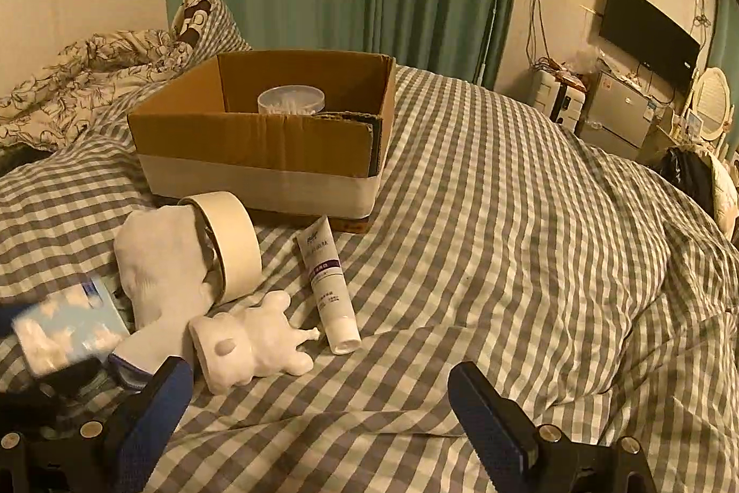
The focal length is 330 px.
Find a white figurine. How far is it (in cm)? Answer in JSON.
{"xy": [248, 343], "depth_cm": 18.2}
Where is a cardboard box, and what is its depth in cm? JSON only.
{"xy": [201, 135], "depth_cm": 22.6}
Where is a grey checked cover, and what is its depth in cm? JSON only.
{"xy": [522, 251], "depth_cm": 27.2}
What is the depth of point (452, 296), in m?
0.23
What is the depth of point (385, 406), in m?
0.18
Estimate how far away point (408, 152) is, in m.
0.35
